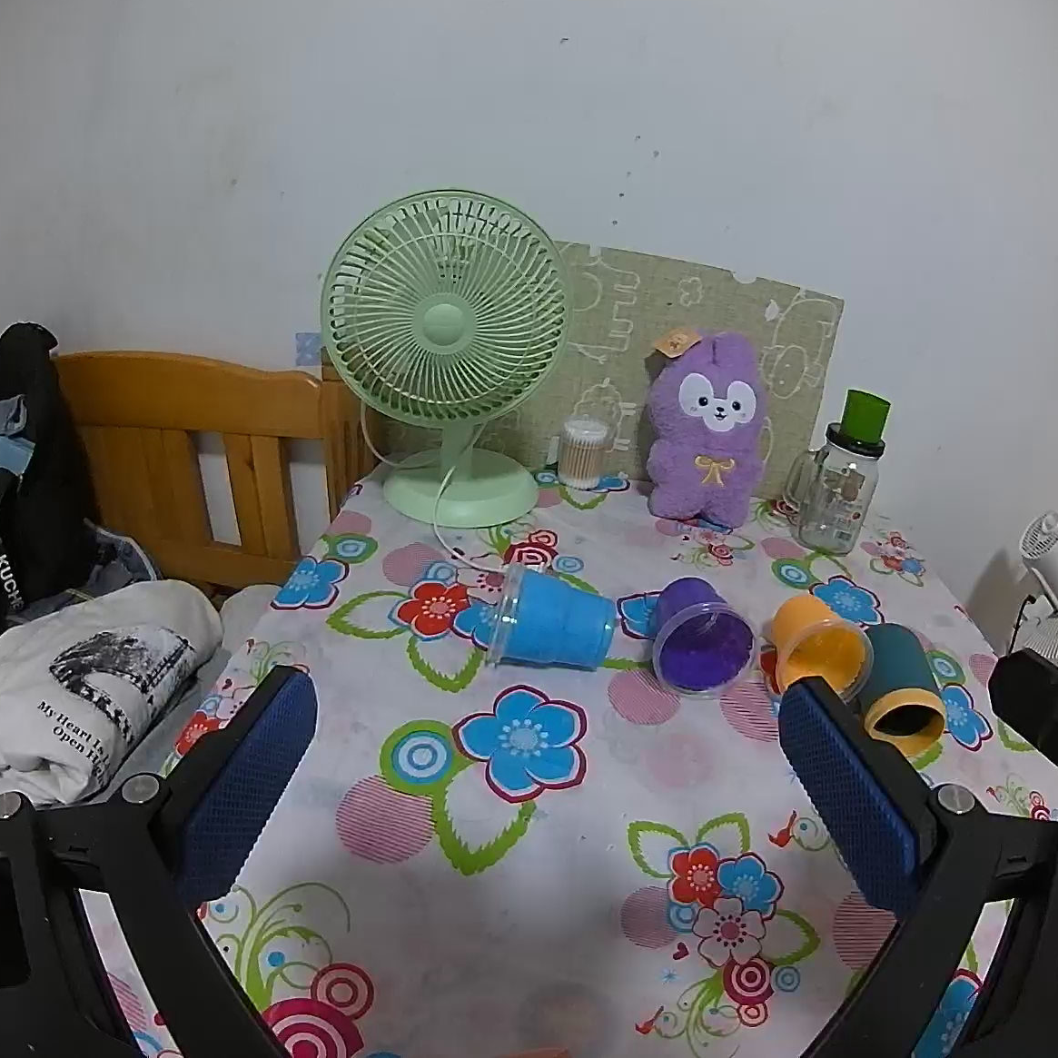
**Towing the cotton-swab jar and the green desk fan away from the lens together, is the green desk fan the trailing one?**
yes

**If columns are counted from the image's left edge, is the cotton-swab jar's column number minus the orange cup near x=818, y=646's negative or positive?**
negative

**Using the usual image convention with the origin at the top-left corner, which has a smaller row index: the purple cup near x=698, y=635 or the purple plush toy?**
the purple plush toy

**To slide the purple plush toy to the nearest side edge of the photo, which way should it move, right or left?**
right

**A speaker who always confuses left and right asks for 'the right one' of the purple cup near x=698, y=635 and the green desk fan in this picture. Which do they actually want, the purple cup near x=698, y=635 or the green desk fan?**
the green desk fan

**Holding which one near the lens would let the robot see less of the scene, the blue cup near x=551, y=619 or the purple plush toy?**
the purple plush toy

